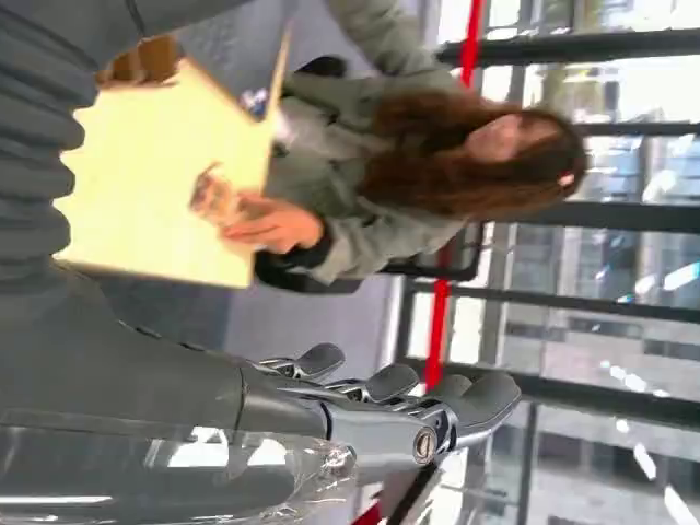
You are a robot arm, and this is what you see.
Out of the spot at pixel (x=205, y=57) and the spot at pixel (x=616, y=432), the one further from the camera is the spot at pixel (x=616, y=432).
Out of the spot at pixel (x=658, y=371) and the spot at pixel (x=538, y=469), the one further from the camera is the spot at pixel (x=538, y=469).
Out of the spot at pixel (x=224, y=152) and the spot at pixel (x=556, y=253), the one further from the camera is the spot at pixel (x=556, y=253).
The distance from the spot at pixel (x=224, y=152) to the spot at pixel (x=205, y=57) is 0.4 feet.
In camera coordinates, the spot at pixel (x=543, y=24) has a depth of 6.9 feet.
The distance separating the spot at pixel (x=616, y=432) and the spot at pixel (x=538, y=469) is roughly 1.3 feet.
